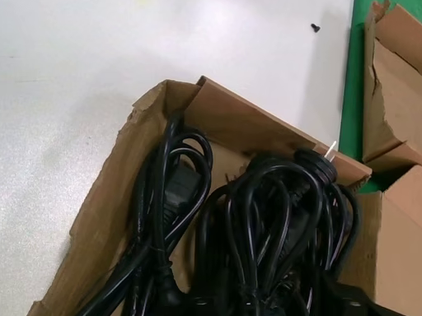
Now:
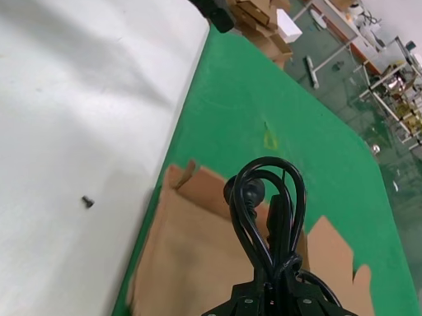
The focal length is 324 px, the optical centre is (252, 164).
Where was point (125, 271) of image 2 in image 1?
[345, 80]
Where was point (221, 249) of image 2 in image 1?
[402, 81]
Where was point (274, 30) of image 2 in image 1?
out of view
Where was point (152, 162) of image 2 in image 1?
[345, 8]
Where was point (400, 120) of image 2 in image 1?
out of view
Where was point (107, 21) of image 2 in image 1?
out of view
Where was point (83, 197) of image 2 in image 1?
[312, 24]
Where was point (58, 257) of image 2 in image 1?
[307, 60]
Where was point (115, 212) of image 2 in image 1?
[331, 39]
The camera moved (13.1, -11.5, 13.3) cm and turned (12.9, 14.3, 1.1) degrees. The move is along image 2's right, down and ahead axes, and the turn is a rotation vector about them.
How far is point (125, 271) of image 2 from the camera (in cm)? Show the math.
In image 1: (345, 80)
Lens distortion: small
Without the rotation = (345, 80) rotated by (-12.9, -14.3, -1.1) degrees = (259, 156)
Shift in x = 259 - 125 = 134 px
Pixels from centre = 259 - 252 = 7 px
Depth = (focal length * move right - pixels from centre * move ahead) / shift = (324 * 13.1 - 7 * 13.3) / 134 = (4244.4 - 93.1) / 134 = 4151.3 / 134 = 31.0 cm
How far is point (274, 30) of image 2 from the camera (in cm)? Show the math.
In image 1: out of view, so can't triangulate
Depth by eye: about 163.3 cm
